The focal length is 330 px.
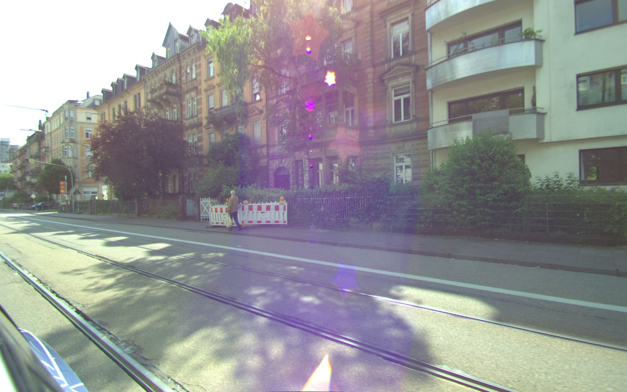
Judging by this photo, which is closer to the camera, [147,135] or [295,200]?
[295,200]

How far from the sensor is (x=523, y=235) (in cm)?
917

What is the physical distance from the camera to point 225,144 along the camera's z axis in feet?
83.5

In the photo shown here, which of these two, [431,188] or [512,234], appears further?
[431,188]

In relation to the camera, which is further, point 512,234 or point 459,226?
point 459,226

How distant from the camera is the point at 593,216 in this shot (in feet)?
27.1

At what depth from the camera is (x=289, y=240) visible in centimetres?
1129

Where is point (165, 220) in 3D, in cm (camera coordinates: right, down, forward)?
(-999, 173, 2269)

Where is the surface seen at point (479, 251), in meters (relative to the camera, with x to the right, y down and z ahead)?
(4.09, 1.33, 7.81)

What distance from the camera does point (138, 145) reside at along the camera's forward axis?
2449 cm

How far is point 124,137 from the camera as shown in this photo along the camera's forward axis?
27356 mm

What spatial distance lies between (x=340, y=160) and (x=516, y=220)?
11910 mm

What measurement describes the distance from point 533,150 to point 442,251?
895cm

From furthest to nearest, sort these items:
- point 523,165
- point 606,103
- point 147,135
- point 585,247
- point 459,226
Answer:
point 147,135
point 606,103
point 459,226
point 523,165
point 585,247

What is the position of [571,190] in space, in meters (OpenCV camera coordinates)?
(7.23, -0.10, 8.97)

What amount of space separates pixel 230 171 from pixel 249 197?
24.1ft

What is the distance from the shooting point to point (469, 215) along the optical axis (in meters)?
10.2

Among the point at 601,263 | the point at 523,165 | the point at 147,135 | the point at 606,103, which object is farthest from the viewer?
the point at 147,135

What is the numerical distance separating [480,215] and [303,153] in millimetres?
9875

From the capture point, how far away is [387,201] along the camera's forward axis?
12.2 meters

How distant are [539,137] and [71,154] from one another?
7522 centimetres

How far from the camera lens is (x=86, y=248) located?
33.8ft

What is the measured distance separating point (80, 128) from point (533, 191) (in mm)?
77039
